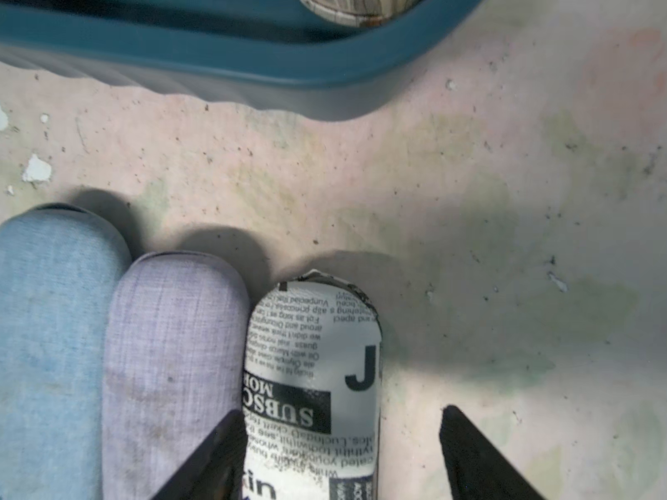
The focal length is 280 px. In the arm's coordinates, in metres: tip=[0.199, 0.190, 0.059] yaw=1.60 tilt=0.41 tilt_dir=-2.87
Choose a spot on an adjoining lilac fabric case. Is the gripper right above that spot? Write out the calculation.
Adjoining lilac fabric case: at (174, 347)
Spot straight below the gripper: (337, 400)
Gap right in the picture ≈ -0.069 m
Gap up in the picture ≈ 0.013 m
Picture right, in the arm's axes = (cos(yaw), sin(yaw)) = (cos(1.60), sin(1.60)) = (-0.029, 1.000)
Picture up, in the arm's axes = (-sin(yaw), cos(yaw)) = (-1.000, -0.029)
Move = gap right · picture right + gap up · picture up = -0.069 · (-0.029, 1.000) + 0.013 · (-1.000, -0.029) = (-0.011, -0.069) m
New position = tip + move = (0.199, 0.190) + (-0.011, -0.069) = (0.188, 0.121) m
Distance to move = √((-0.011)² + (-0.069)²) = 0.070 m
Lined up (within 0.02 m)? 0.070 ≥ 0.02, so no
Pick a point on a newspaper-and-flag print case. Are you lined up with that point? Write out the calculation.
Newspaper-and-flag print case: at (313, 367)
Spot straight below the gripper: (337, 400)
Gap right in the picture ≈ -0.010 m
Gap up in the picture ≈ 0.010 m
Picture right, in the arm's axes = (cos(yaw), sin(yaw)) = (cos(1.60), sin(1.60)) = (-0.029, 1.000)
Picture up, in the arm's axes = (-sin(yaw), cos(yaw)) = (-1.000, -0.029)
Move = gap right · picture right + gap up · picture up = -0.010 · (-0.029, 1.000) + 0.010 · (-1.000, -0.029) = (-0.010, -0.010) m
New position = tip + move = (0.199, 0.190) + (-0.010, -0.010) = (0.189, 0.180) m
Distance to move = √((-0.010)² + (-0.010)²) = 0.014 m
Lined up (within 0.02 m)? 0.014 < 0.02, so yes
